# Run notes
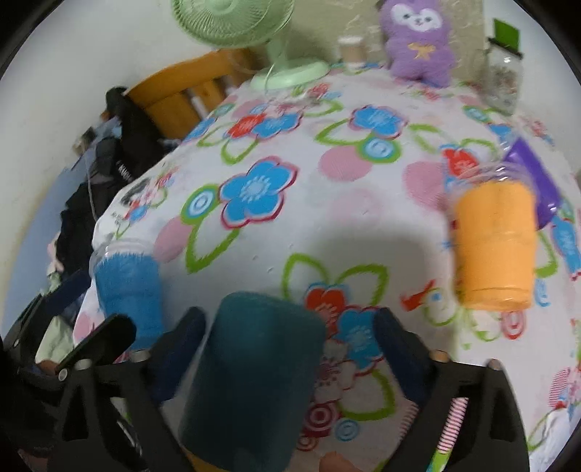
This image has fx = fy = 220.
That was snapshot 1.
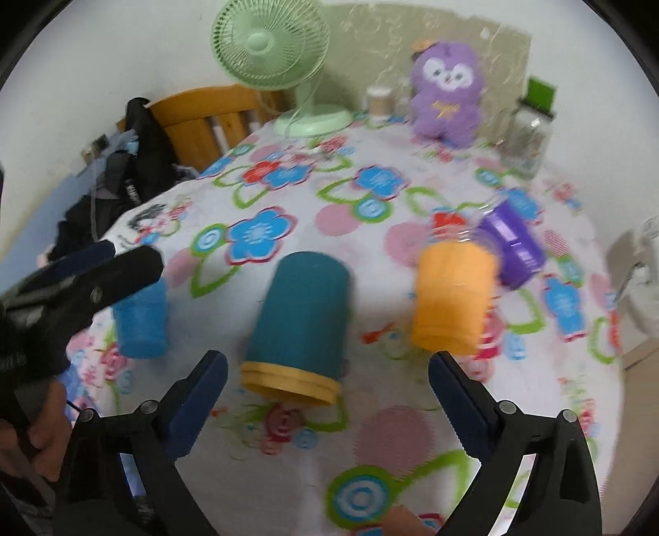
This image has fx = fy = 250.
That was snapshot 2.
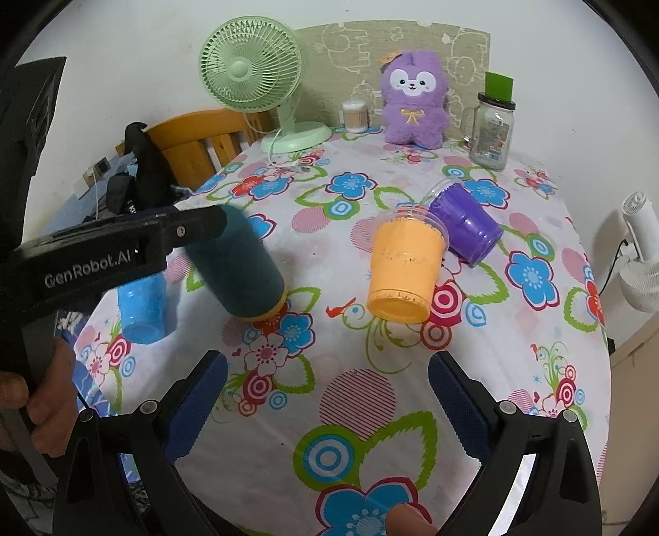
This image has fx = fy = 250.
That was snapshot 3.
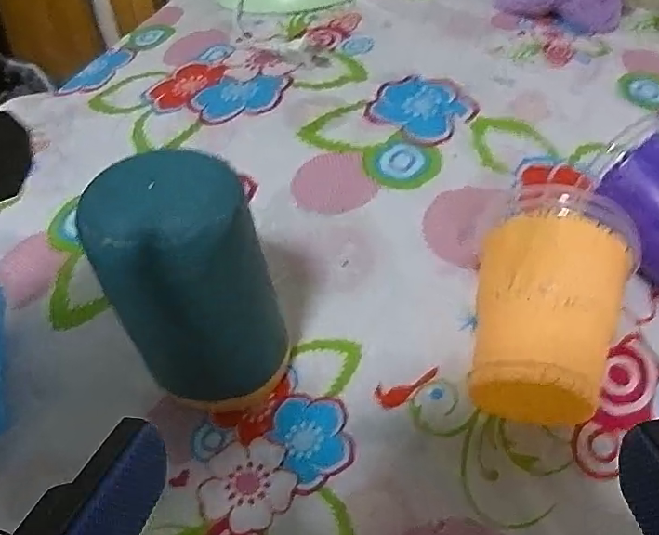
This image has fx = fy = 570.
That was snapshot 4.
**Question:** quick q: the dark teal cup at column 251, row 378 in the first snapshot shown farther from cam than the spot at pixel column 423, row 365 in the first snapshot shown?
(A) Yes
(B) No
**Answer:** (A)

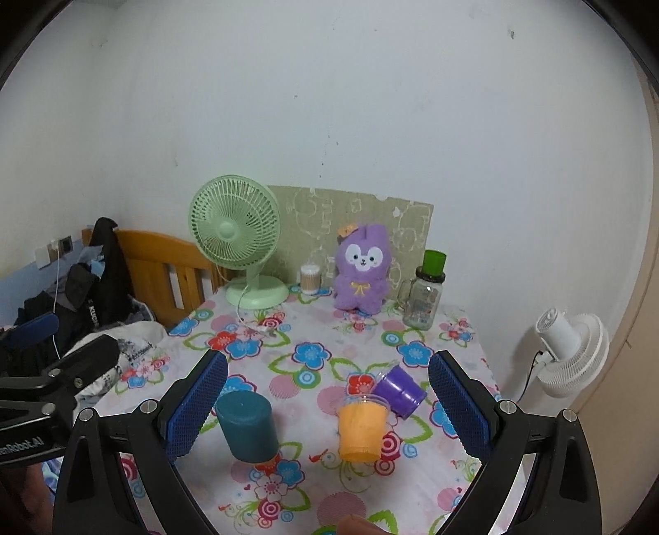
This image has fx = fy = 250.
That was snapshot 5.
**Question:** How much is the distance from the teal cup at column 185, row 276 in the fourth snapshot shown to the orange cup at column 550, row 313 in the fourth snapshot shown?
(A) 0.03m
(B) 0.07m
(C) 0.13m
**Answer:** (C)

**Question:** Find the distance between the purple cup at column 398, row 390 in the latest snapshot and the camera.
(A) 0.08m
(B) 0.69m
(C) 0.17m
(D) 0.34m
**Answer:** (D)

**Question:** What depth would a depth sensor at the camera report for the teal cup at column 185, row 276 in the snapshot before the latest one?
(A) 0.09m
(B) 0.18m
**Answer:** (B)

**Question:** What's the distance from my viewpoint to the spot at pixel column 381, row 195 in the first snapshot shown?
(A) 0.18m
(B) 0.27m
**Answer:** (A)

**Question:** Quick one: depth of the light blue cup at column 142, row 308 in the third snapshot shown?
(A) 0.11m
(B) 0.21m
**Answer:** (B)

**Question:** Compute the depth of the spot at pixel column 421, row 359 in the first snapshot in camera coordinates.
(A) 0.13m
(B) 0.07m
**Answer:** (B)

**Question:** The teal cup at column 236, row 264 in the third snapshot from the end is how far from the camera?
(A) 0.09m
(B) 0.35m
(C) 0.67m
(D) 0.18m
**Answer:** (D)

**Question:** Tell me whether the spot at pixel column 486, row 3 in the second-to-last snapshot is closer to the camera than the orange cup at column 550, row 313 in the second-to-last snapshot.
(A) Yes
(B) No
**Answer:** (B)

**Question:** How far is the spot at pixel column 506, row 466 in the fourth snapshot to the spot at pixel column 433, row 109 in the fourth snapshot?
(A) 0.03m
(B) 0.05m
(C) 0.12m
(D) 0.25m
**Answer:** (D)

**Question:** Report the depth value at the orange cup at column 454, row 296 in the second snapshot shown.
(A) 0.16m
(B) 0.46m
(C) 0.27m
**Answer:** (A)

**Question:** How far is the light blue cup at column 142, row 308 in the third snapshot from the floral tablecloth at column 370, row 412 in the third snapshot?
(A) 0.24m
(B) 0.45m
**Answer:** (A)

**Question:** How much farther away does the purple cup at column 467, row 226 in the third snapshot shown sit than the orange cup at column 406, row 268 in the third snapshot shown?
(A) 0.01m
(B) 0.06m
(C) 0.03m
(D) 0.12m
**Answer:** (C)

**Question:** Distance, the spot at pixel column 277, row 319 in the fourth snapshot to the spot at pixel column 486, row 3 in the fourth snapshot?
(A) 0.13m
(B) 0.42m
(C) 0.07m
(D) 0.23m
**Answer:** (B)

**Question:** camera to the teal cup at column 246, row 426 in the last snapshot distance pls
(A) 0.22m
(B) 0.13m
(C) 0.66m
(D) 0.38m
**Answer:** (A)

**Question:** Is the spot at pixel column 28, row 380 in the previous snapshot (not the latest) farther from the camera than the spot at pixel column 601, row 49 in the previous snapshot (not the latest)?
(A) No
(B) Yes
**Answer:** (A)

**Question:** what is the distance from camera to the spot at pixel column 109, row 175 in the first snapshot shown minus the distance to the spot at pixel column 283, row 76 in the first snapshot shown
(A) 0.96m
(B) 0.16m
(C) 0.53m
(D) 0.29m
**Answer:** (D)

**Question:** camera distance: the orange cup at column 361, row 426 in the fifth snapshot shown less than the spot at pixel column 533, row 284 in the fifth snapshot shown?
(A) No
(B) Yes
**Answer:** (B)

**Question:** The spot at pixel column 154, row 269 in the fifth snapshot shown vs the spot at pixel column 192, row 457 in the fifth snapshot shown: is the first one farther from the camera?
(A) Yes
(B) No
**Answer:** (A)

